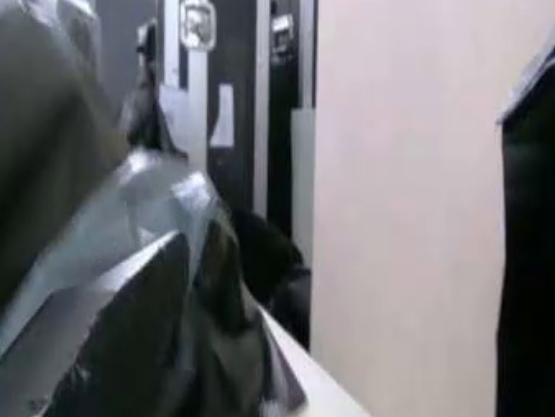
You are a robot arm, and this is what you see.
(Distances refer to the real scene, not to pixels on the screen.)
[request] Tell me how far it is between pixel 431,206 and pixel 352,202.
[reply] 6.9 inches.
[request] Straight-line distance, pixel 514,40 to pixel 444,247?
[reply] 7.2 inches.
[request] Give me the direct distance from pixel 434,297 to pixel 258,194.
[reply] 32.3 inches.
